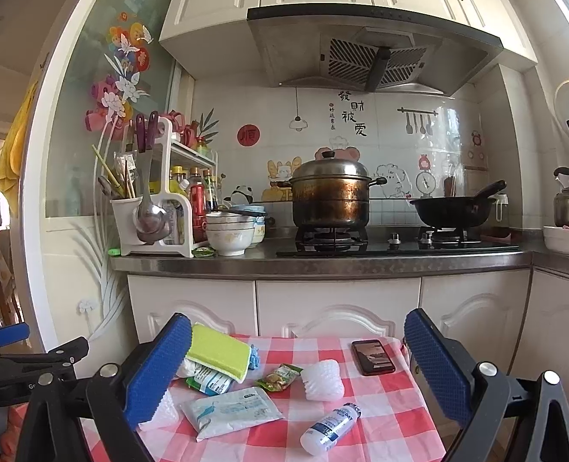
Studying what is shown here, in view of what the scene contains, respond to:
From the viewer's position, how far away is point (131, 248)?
65.3 cm

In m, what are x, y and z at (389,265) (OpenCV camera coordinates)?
(0.237, 0.079, 0.561)

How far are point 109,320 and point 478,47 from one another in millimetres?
1539

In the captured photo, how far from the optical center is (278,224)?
3.746ft

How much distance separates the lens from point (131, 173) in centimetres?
56.6

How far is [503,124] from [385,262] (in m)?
0.97

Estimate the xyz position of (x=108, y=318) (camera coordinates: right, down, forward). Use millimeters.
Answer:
(-555, 266, 656)

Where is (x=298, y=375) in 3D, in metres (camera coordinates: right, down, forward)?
(0.022, 0.262, 0.427)

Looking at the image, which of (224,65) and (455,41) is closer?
(455,41)

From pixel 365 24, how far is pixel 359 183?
1.697ft

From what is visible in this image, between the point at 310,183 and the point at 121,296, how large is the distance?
71.3cm

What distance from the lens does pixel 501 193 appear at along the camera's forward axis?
854 mm

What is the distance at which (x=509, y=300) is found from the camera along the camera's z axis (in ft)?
1.79

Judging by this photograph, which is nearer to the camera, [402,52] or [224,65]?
[402,52]

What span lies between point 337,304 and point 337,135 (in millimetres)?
775

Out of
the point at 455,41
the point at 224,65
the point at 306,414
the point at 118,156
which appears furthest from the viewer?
the point at 224,65

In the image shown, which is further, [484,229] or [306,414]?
[484,229]

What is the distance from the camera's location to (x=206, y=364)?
15.70 inches

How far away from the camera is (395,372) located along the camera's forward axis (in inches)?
16.64

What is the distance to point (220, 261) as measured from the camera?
610 millimetres

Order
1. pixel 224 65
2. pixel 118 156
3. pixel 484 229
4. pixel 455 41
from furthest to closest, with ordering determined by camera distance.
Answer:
1. pixel 224 65
2. pixel 484 229
3. pixel 455 41
4. pixel 118 156

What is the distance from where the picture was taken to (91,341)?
1.879 feet

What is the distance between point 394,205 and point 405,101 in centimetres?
51.0
